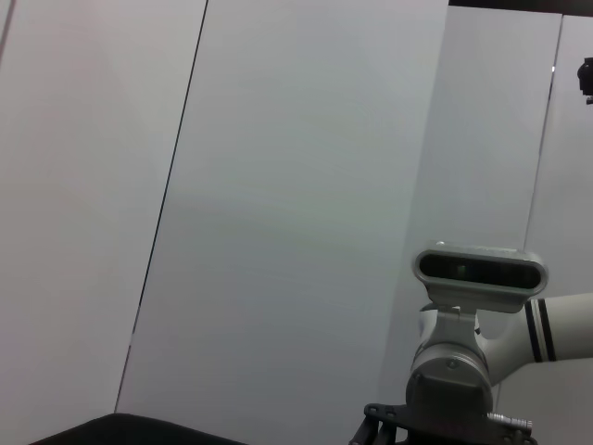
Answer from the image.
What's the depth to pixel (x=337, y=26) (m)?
Roughly 0.812 m.
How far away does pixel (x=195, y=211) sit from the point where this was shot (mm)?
Roughly 814 mm.
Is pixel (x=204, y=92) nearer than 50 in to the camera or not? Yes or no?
Yes.
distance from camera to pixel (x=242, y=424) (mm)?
Roughly 830 mm.
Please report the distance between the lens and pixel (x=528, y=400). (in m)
Roughly 1.225 m.
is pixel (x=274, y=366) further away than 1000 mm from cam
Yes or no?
No.
